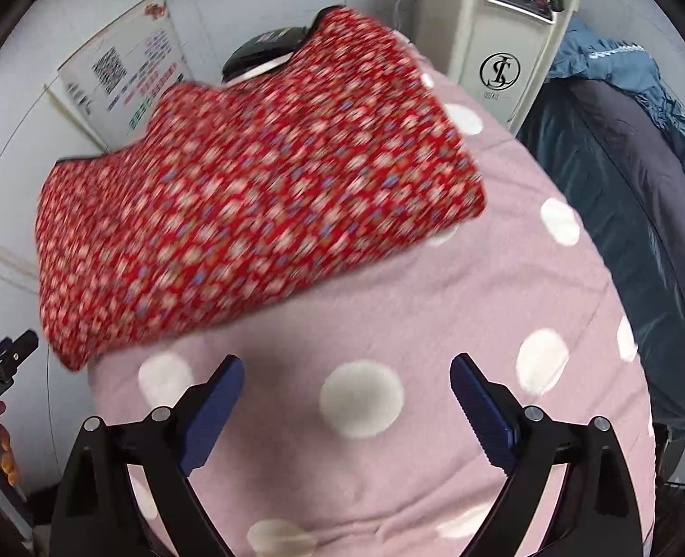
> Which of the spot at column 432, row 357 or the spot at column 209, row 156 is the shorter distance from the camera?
the spot at column 209, row 156
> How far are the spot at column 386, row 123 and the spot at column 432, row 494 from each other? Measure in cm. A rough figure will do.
33 cm
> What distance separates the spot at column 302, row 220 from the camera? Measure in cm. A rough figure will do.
20 cm
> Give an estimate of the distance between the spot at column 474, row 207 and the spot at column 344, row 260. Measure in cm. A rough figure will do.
12 cm
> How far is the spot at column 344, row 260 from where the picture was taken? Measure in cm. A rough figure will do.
22 cm
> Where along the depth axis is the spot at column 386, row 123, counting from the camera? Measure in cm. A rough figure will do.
20 cm
